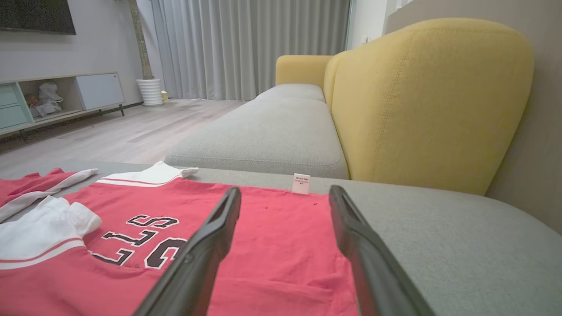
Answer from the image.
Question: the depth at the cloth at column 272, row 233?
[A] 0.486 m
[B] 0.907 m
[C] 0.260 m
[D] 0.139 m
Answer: C

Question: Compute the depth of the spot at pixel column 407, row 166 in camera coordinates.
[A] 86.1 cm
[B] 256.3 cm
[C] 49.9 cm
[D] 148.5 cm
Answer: C

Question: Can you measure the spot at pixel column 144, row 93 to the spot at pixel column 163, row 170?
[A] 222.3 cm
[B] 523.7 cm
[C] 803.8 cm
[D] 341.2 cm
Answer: D

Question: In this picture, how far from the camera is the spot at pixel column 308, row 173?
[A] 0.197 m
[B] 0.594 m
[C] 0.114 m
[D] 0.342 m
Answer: B

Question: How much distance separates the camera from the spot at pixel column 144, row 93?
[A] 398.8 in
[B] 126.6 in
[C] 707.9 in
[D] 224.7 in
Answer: B

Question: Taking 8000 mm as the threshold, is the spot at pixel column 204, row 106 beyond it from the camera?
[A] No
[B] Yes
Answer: A

